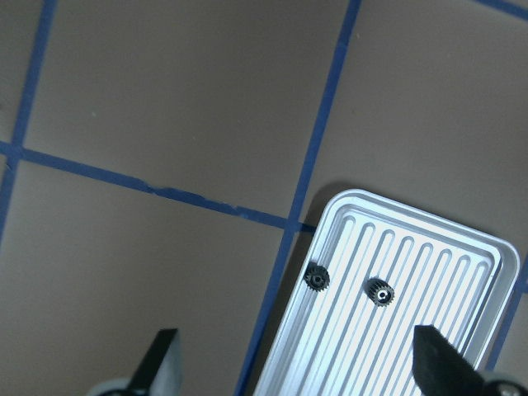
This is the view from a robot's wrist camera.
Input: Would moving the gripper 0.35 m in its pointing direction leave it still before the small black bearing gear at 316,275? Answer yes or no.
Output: No.
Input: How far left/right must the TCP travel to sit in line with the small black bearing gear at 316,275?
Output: 0.033 m to the right.
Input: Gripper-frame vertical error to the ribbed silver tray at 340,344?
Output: 0.105 m down.
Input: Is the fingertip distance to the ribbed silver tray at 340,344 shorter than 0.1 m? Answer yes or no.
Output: No.
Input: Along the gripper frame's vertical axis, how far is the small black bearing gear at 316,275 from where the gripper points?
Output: 0.033 m down.
